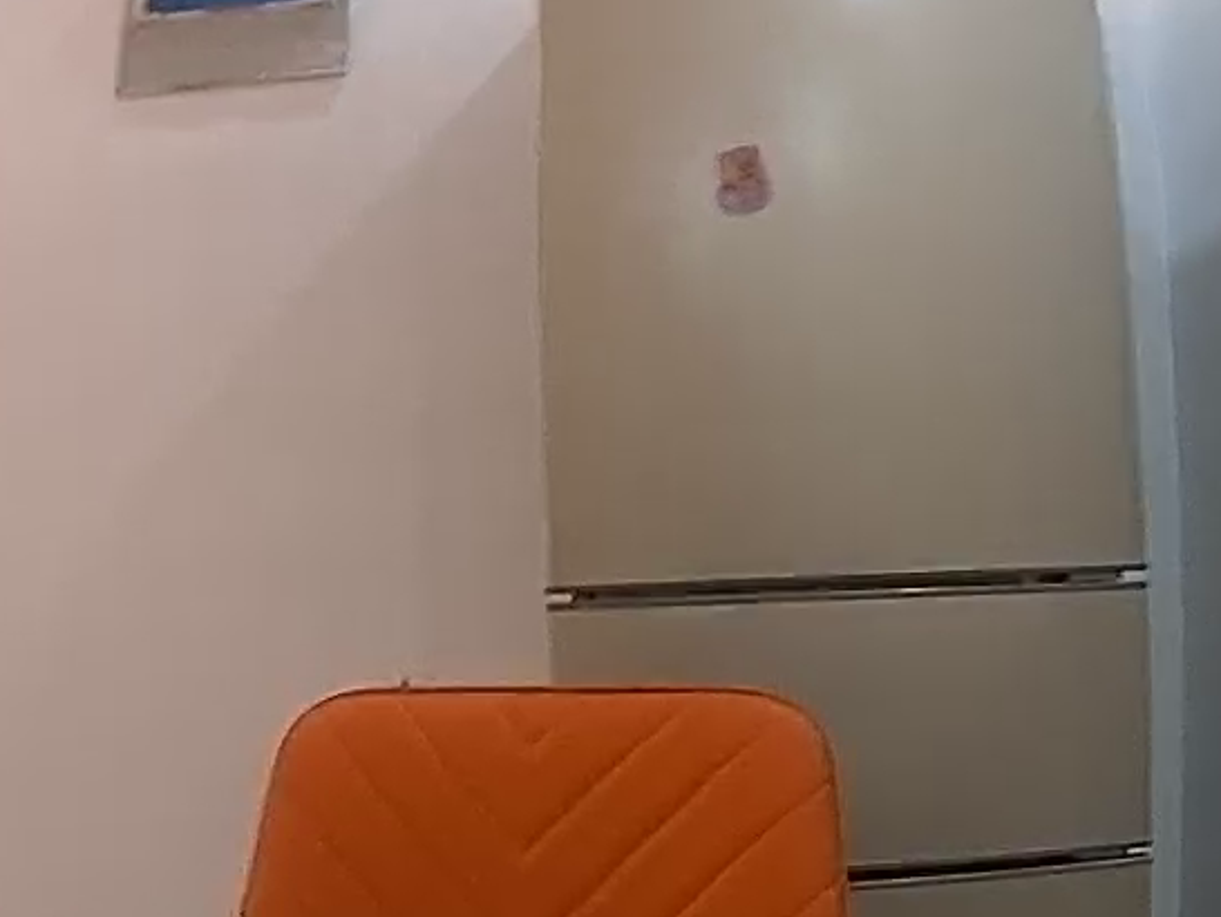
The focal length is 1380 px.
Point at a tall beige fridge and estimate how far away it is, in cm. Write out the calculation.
Position in the image: (839, 271)
Edge pixels: (548, 433), (1134, 418)
Apparent size = √((1134 - 548)² + (433 - 418)²) = 586 px
True size ≈ 50.2 cm
Distance = focal length · true size / apparent size = 1380 · 50.2 / 586 = 118.2 cm
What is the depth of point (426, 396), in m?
1.596
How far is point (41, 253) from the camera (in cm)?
155.1
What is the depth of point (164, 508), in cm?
157.6
